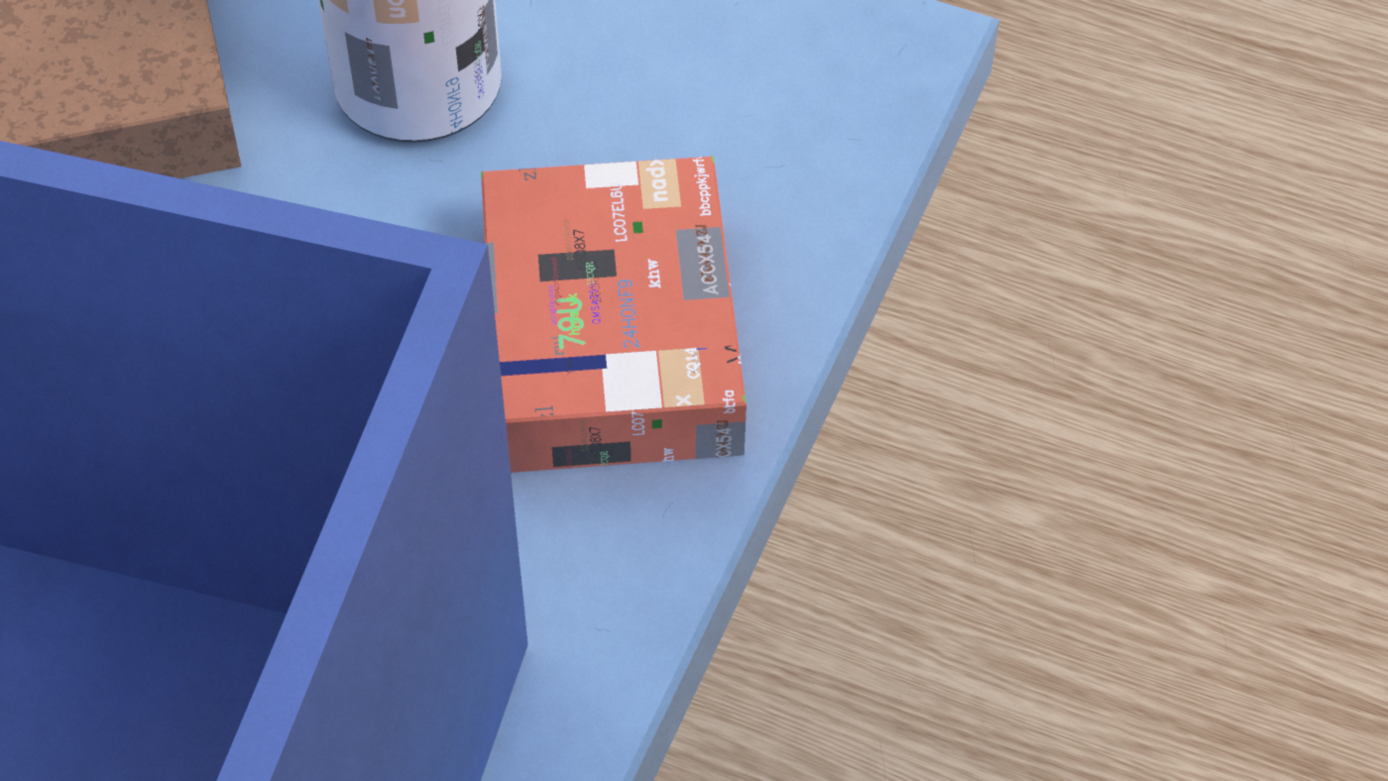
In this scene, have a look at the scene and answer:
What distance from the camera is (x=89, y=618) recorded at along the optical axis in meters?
0.63

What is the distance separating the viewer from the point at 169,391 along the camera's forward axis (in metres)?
0.56

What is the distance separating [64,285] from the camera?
1.738 ft

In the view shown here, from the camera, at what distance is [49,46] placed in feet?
2.36

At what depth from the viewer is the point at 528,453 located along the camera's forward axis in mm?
656

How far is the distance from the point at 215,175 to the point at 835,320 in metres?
0.20

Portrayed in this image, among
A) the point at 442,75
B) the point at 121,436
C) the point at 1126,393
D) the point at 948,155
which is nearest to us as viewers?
the point at 121,436

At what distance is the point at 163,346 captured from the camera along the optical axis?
21.24 inches

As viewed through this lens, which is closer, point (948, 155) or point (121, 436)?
point (121, 436)

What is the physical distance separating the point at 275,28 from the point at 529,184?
127 millimetres

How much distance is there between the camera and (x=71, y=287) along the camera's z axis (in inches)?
20.85

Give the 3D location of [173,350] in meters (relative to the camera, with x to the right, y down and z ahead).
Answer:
(-0.120, -0.009, 0.540)

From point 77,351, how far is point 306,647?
148 mm

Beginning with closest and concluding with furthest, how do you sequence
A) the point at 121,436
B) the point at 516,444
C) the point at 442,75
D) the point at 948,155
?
the point at 121,436 < the point at 516,444 < the point at 442,75 < the point at 948,155

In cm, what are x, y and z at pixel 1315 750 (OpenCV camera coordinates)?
(38.5, 22.3, 145.4)

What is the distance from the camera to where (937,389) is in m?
1.61

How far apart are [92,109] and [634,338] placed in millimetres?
184

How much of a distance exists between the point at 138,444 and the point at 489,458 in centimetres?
10.0

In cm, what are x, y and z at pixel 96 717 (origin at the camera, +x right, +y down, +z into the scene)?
(-15.6, 8.5, 61.3)

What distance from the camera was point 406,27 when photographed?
0.69 meters

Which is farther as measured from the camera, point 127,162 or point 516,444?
point 127,162

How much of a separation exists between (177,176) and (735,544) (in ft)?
0.71

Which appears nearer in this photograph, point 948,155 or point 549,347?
point 549,347
